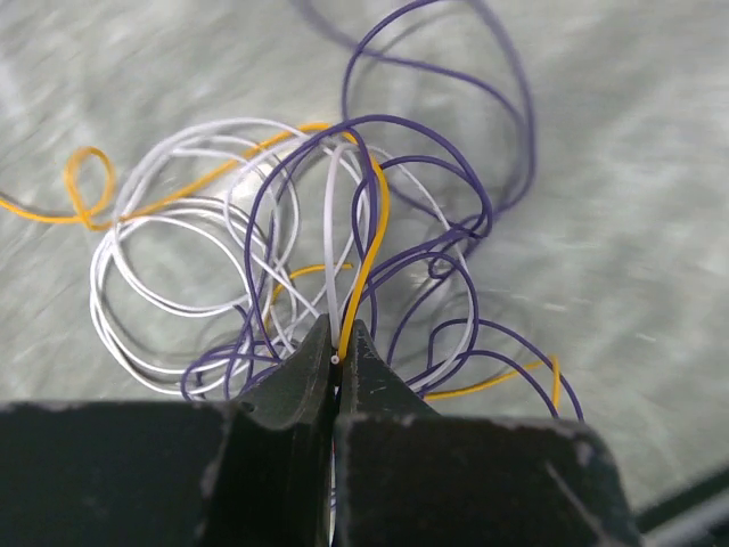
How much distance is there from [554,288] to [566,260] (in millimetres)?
13

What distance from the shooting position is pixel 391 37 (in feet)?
0.54

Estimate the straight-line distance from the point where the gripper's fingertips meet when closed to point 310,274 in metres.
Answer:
0.04

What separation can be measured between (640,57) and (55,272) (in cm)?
24.9

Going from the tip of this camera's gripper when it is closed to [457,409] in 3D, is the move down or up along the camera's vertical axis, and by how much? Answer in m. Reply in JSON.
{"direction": "down", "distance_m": 0.043}

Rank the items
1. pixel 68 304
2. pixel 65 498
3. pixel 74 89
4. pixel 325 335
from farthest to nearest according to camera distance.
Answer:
pixel 68 304, pixel 74 89, pixel 325 335, pixel 65 498

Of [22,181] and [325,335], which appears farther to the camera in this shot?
[22,181]

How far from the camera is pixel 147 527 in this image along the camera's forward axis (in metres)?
0.03

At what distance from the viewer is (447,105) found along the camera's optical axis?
170 mm

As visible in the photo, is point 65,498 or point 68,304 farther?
point 68,304

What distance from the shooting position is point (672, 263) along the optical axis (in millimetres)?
185

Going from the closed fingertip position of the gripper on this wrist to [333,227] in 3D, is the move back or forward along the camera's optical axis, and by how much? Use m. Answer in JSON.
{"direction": "forward", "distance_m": 0.030}

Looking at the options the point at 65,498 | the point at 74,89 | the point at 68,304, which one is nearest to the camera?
the point at 65,498

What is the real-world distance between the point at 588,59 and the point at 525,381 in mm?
133

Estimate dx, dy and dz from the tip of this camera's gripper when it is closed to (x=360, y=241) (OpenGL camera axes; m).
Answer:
(0.005, 0.032, -0.028)

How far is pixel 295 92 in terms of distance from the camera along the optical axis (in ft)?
0.55

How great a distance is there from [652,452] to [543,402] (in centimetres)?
6.1

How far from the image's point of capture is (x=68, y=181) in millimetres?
178

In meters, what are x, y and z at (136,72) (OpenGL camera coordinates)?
(-0.086, 0.077, -0.168)

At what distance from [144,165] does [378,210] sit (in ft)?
0.31

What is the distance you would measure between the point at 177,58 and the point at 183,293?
0.304 feet

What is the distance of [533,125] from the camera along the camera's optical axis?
0.17 m

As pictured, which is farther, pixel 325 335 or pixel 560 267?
pixel 560 267

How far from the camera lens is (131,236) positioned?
0.18 metres

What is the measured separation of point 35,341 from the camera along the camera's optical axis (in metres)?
0.20

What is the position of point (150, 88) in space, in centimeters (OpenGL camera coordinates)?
(-8.1, 7.2, -16.9)

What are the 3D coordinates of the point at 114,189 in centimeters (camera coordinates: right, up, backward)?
(-10.0, 3.5, -17.9)
